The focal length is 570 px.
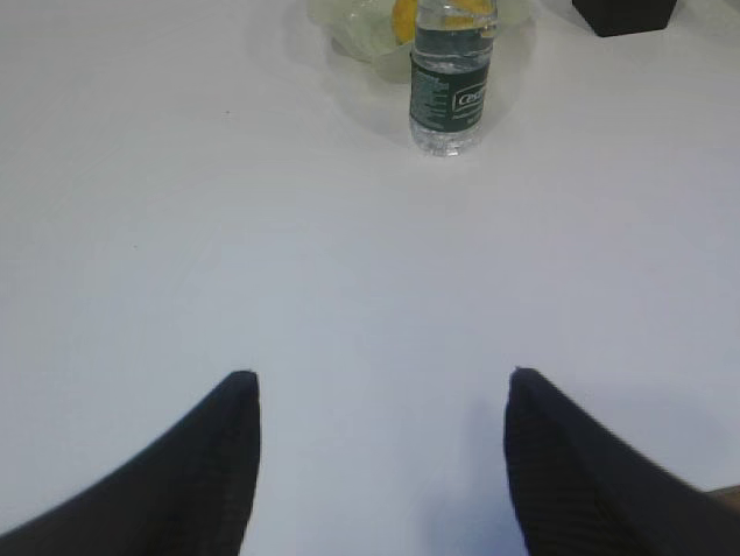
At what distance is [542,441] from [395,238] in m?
0.339

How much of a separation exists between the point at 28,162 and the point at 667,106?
0.561 m

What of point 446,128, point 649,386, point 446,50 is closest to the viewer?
point 649,386

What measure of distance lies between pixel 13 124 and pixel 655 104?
581mm

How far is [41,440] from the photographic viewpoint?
349mm

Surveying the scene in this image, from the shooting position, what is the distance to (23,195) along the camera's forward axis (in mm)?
468

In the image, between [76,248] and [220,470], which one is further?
[76,248]

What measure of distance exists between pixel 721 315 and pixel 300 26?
0.478m

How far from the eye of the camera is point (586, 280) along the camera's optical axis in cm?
40.6

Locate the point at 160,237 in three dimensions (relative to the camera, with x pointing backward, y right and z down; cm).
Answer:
(-43.9, -16.0, -3.1)

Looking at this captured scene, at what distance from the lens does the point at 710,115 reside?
0.505 metres

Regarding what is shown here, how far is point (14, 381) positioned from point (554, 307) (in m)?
0.356

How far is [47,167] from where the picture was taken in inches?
19.15

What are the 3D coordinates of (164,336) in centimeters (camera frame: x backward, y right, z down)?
(-38.8, -13.8, 3.9)

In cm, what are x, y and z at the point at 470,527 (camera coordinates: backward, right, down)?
(-31.4, 5.4, 13.4)

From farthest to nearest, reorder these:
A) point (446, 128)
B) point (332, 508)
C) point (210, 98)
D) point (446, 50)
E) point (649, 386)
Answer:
point (210, 98), point (446, 128), point (446, 50), point (649, 386), point (332, 508)

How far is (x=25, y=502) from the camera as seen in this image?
1.076 ft

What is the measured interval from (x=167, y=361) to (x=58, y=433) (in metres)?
0.072

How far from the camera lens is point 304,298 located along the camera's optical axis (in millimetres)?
402

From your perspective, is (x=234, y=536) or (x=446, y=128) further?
(x=446, y=128)

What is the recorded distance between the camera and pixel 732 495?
0.319m

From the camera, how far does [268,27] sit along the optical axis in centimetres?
60.3

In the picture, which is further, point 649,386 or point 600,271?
point 600,271
